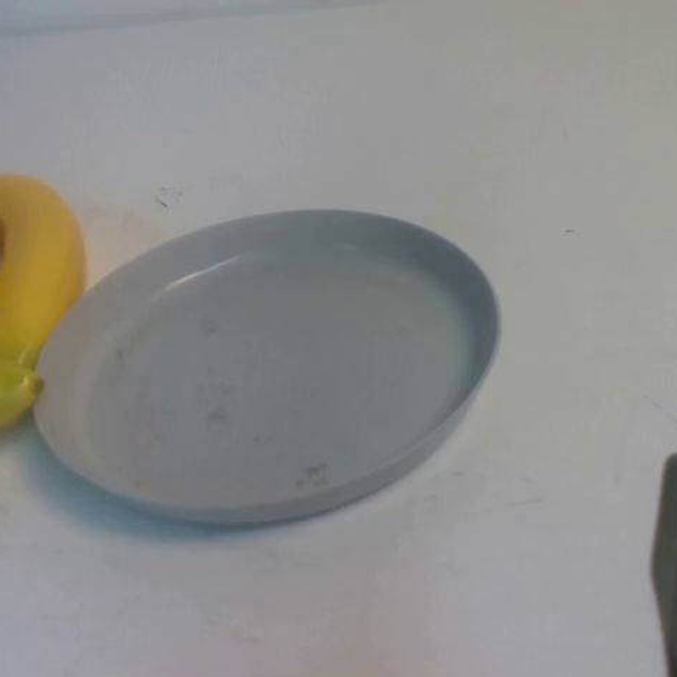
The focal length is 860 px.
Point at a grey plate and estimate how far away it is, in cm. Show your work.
Pixel: (275, 356)
Opposite edges: (36, 415), (498, 323)
Apparent size = √((498 - 36)² + (415 - 323)²) = 471 px
True size ≈ 18.7 cm
Depth = focal length × true size / apparent size = 860 × 18.7 / 471 = 34.1 cm
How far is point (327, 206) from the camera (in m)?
0.467
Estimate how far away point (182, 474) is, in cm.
31.9
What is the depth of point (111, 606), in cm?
28.1
